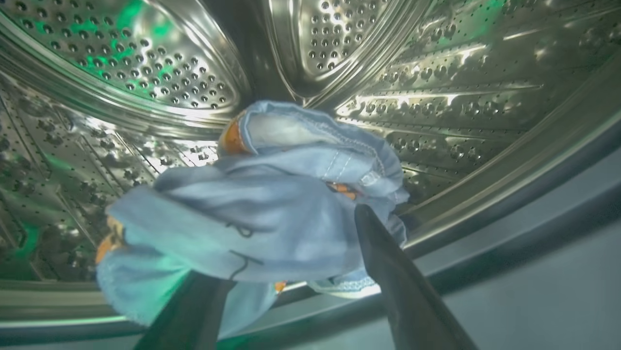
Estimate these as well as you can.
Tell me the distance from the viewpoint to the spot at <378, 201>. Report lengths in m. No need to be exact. about 0.12 m
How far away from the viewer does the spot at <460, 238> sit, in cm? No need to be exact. about 13 cm
